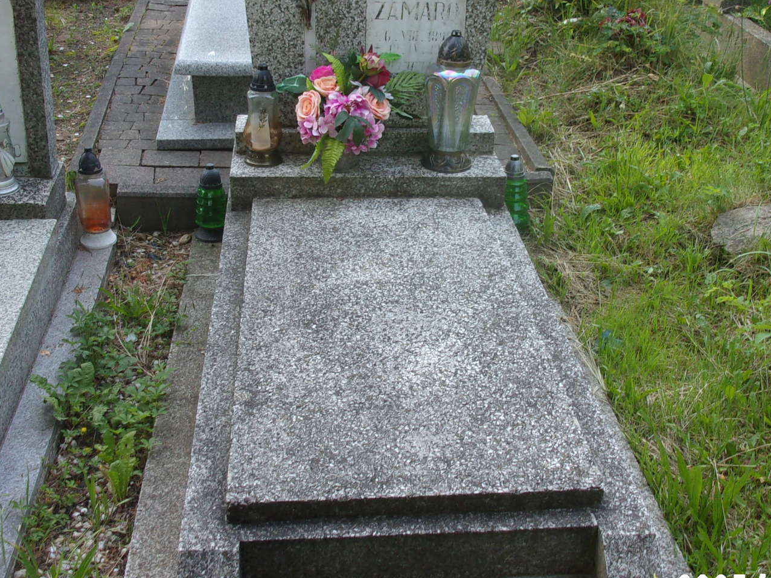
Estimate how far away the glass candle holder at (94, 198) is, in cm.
291.5
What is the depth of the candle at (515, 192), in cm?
318.2
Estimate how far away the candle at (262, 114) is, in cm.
277.9
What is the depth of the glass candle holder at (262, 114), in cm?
277.9
